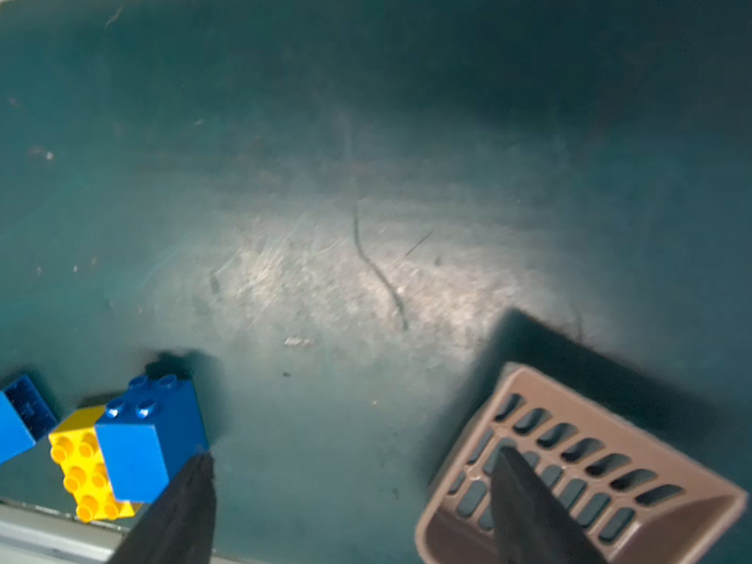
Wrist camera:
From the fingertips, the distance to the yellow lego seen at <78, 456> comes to 19.9 cm.
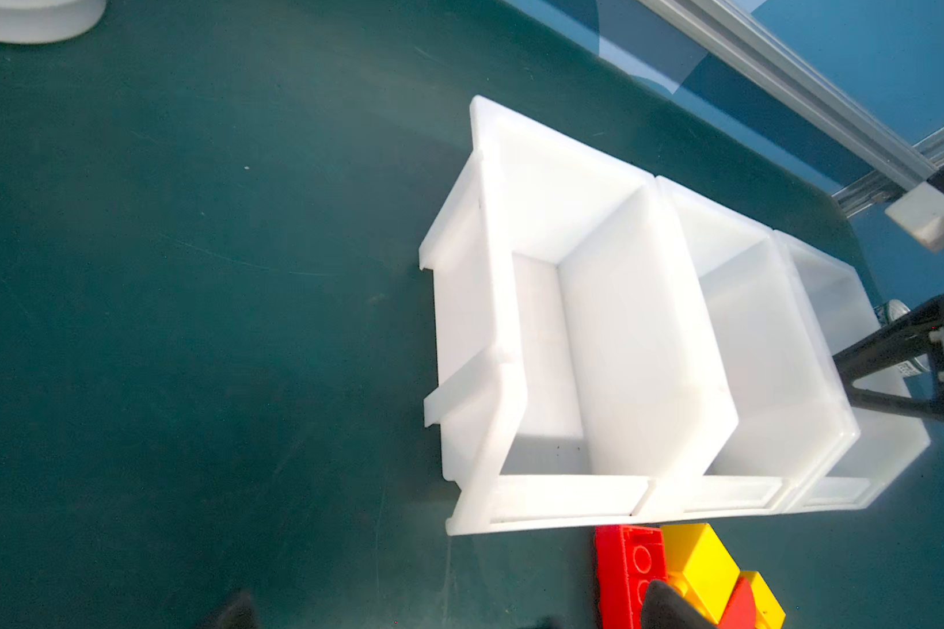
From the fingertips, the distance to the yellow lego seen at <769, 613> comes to 25.2 cm.
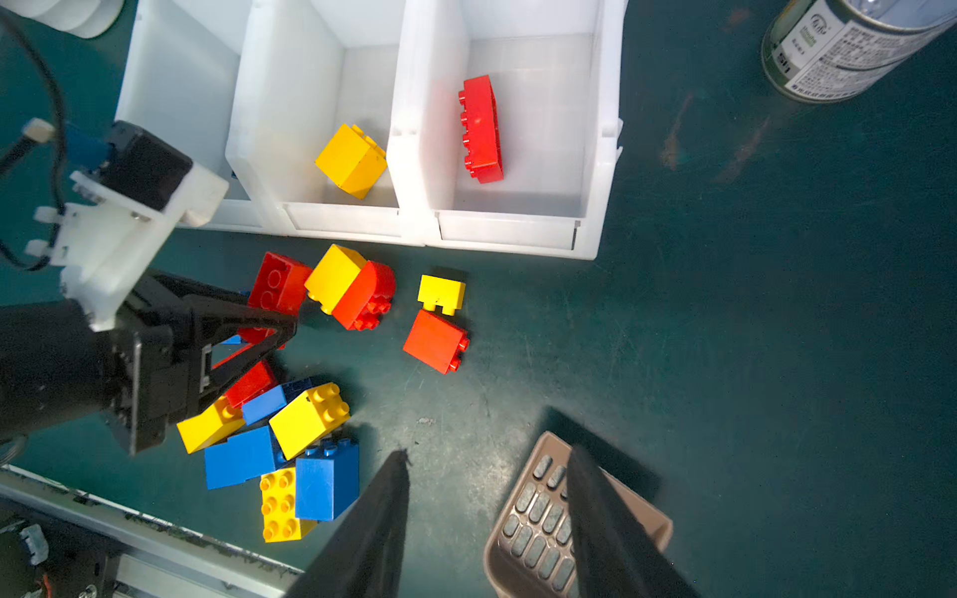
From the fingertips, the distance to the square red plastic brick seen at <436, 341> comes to 16.2 cm.
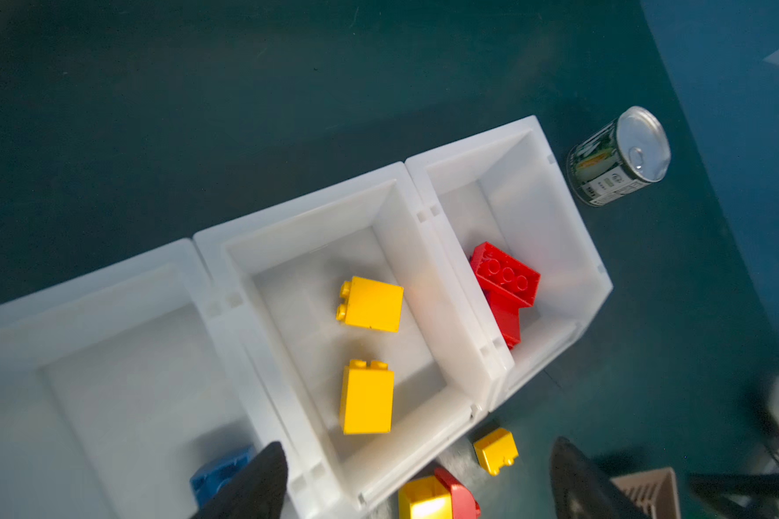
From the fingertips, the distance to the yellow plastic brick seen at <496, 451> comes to 18.9 cm.
